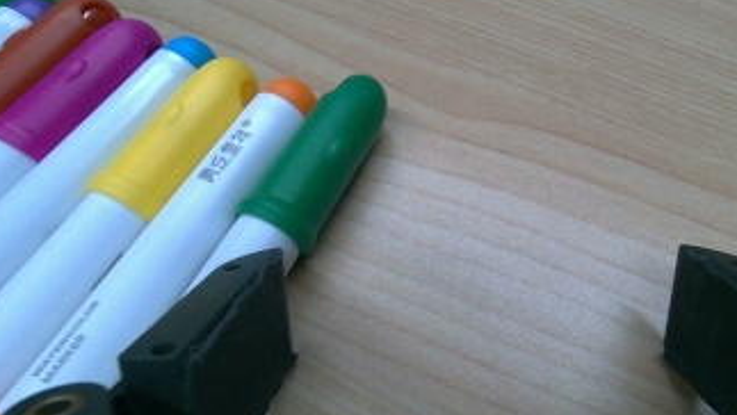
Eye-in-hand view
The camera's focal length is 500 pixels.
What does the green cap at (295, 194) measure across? Something like 1.5cm.
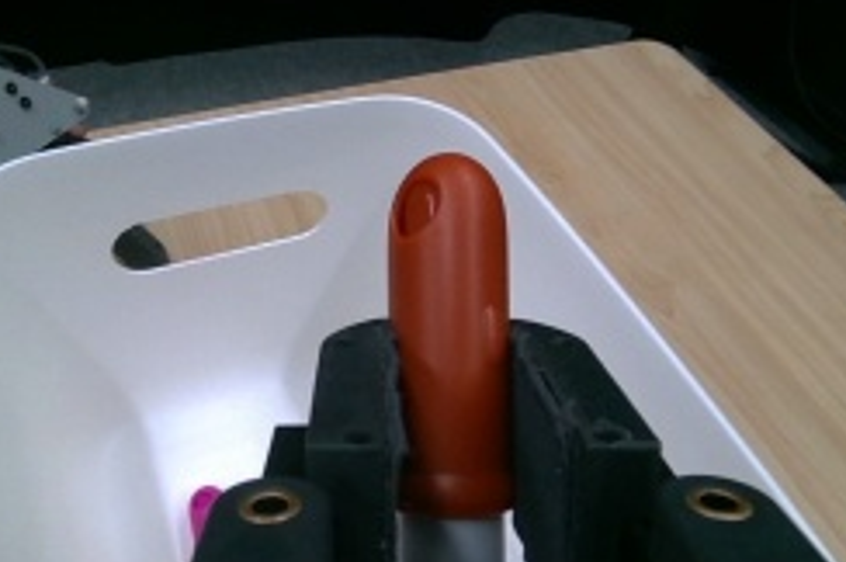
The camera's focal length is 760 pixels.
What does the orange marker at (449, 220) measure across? Something like 1.5cm.
